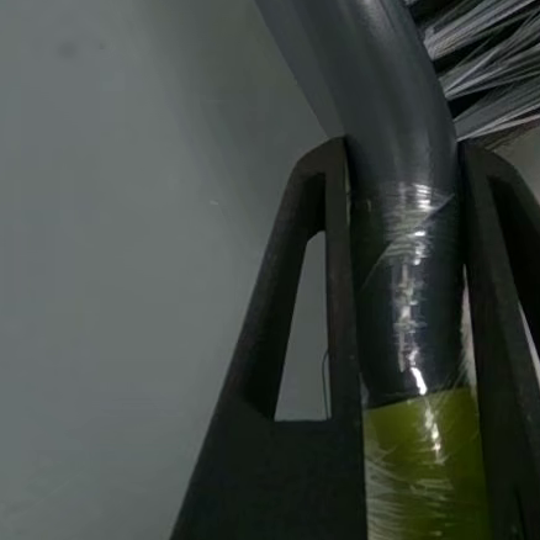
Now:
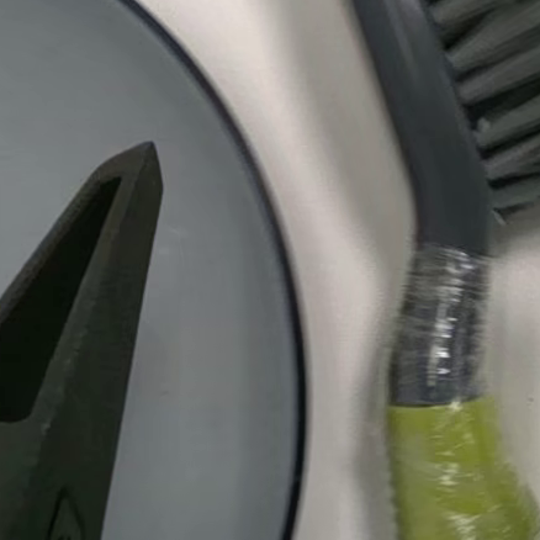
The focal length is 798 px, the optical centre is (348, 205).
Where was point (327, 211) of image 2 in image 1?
hidden
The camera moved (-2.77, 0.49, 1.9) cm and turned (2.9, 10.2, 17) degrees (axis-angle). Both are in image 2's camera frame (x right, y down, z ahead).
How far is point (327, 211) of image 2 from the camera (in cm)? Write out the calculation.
Match in image 1: hidden, so can't triangulate
Depth ≈ 19.0 cm
